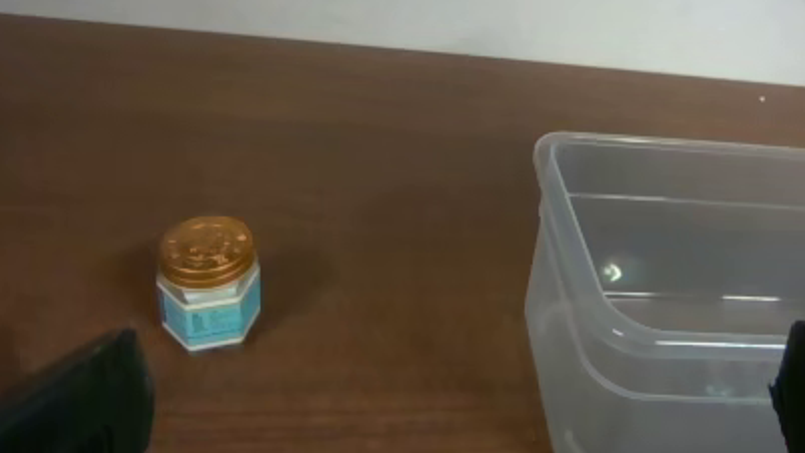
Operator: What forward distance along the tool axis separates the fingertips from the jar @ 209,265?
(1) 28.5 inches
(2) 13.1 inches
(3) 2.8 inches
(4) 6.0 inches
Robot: (4)
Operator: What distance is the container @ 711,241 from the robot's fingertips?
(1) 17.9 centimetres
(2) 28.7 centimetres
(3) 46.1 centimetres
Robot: (2)
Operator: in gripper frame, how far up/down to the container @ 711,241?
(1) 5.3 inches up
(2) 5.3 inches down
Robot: (2)
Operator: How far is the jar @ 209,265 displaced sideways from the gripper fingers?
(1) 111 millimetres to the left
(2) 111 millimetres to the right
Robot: (1)
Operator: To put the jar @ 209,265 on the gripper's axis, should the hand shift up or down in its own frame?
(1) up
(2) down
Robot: (2)
